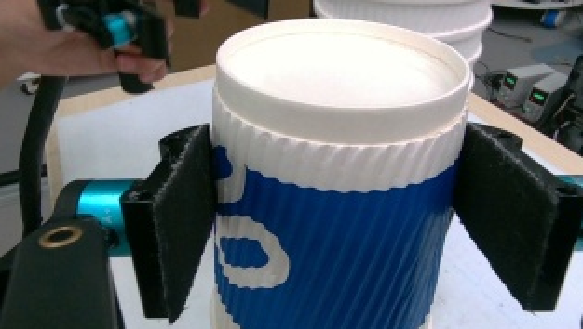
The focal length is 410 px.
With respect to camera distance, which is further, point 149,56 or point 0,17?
point 0,17

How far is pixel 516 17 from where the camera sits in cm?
280.6

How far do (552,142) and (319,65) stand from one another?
20.72 inches

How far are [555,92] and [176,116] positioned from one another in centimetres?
164.4

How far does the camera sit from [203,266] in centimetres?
36.0

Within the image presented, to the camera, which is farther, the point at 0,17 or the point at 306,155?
the point at 0,17

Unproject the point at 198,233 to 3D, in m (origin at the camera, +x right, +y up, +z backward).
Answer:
(-0.020, -0.015, -0.088)

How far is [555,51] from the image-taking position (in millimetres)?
2353

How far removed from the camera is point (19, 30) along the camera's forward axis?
0.30 metres

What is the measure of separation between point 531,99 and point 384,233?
6.230ft

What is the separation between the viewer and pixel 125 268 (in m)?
0.36

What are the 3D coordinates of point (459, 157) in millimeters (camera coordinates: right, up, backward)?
(40, 2, -94)

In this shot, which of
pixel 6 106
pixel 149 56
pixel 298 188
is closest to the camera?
pixel 298 188

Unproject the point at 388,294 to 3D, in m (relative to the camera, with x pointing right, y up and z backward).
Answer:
(0.023, -0.031, -0.094)

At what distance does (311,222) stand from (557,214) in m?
0.05

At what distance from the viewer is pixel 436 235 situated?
100mm

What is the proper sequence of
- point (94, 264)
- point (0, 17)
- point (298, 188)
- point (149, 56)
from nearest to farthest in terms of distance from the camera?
point (94, 264) < point (298, 188) < point (149, 56) < point (0, 17)

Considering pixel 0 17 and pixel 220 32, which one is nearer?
pixel 0 17

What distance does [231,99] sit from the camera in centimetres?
8.7

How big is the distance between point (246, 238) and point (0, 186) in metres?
1.61

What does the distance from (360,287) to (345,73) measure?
49 millimetres

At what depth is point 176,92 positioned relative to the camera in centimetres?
60.9

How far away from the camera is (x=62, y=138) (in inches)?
20.45
